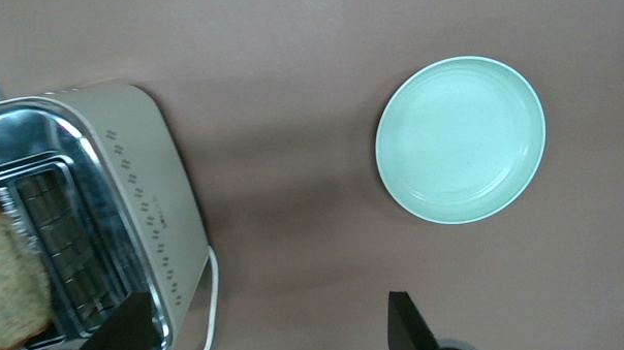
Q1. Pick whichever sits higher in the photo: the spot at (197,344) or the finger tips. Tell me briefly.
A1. The finger tips are higher in the photo.

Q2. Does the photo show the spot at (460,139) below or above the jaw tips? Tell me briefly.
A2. In the photo, the spot at (460,139) is above the jaw tips.

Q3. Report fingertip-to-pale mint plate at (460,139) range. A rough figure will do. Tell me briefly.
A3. My estimate: 15 inches.

